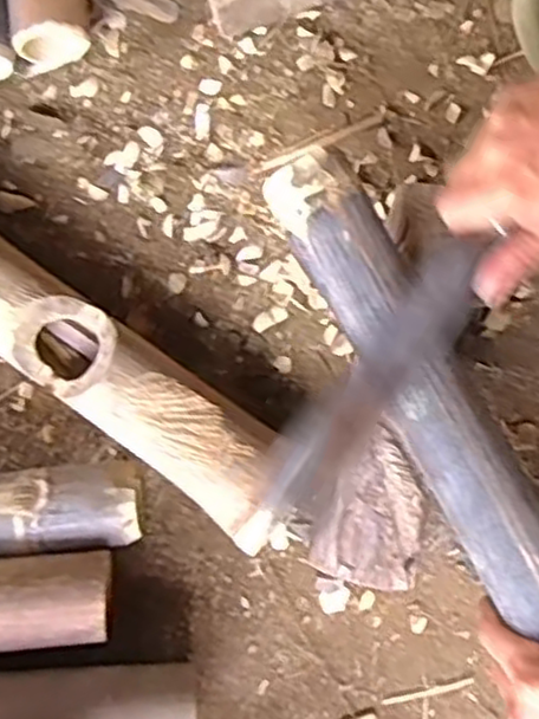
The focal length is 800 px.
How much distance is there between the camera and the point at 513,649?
0.480 m

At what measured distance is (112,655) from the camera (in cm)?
57.1

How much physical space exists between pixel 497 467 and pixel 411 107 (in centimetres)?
29.4

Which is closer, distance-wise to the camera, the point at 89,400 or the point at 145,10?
the point at 89,400

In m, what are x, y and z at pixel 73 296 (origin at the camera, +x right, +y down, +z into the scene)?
(-0.142, -0.049, 0.587)

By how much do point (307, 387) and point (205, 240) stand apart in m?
0.141

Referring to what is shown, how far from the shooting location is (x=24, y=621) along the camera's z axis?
1.747 feet

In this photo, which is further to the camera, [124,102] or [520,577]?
[124,102]

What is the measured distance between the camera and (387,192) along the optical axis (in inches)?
23.89

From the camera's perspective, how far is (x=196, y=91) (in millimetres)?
633

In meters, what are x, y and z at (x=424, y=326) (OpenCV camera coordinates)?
(0.093, -0.021, 0.476)

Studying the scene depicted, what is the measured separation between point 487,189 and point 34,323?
32.7 cm

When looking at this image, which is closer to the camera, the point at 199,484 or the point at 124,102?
the point at 199,484

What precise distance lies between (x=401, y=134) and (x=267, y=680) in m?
0.411

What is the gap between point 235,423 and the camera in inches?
21.82

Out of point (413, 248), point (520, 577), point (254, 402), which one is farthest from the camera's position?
point (254, 402)

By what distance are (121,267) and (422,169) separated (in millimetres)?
247

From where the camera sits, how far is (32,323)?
1.886 ft

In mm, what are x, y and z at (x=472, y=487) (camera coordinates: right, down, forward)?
(120, 73, 478)

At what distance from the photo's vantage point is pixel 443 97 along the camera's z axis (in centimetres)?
60.6

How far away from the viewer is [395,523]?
53.7 centimetres

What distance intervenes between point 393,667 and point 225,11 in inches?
19.32

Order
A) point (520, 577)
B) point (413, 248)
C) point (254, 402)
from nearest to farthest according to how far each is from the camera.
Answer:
point (520, 577)
point (413, 248)
point (254, 402)
